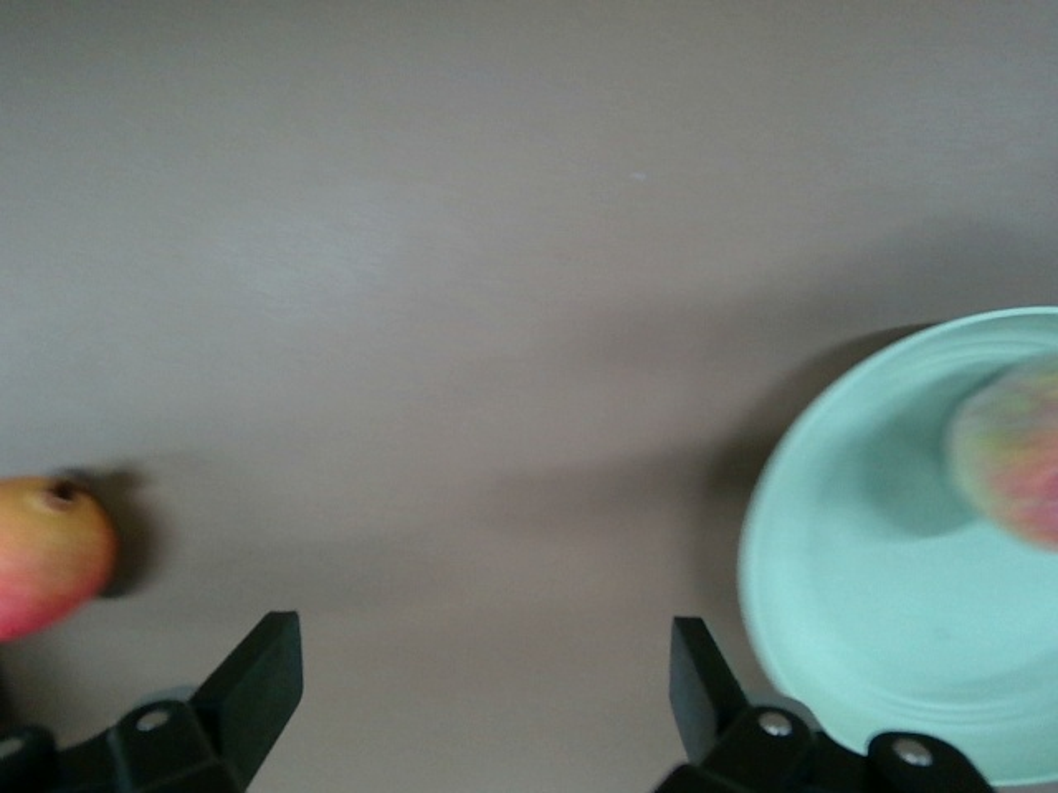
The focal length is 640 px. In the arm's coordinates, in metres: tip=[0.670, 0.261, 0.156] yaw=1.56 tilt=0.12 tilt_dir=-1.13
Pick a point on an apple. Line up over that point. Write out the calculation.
Apple: at (57, 532)
Spot straight below the gripper: (542, 464)
Offset right in the picture ≈ -0.226 m
Offset up in the picture ≈ -0.022 m
Picture right, in the arm's axes = (cos(yaw), sin(yaw)) = (cos(1.56), sin(1.56)) = (0.011, 1.000)
Picture up, in the arm's axes = (-sin(yaw), cos(yaw)) = (-1.000, 0.011)
Move = offset right * picture right + offset up * picture up = -0.226 * (0.011, 1.000) + (-0.022) * (-1.000, 0.011) = (0.020, -0.226) m
Goal = tip + move = (0.670, 0.261) + (0.020, -0.226) = (0.690, 0.035) m
Distance to move = sqrt(0.020^2 + (-0.226)^2) = 0.227 m
Lined up before moving (within 0.02 m)? 0.227 >= 0.02, so no
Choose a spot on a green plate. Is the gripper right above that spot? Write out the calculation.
Green plate: at (901, 615)
Spot straight below the gripper: (542, 464)
Offset right in the picture ≈ 0.177 m
Offset up in the picture ≈ -0.073 m
Picture right, in the arm's axes = (cos(yaw), sin(yaw)) = (cos(1.56), sin(1.56)) = (0.011, 1.000)
Picture up, in the arm's axes = (-sin(yaw), cos(yaw)) = (-1.000, 0.011)
Move = offset right * picture right + offset up * picture up = 0.177 * (0.011, 1.000) + (-0.073) * (-1.000, 0.011) = (0.075, 0.176) m
Goal = tip + move = (0.670, 0.261) + (0.075, 0.176) = (0.745, 0.437) m
Distance to move = sqrt(0.075^2 + 0.176^2) = 0.191 m
Lined up (within 0.02 m)? 0.191 >= 0.02, so no
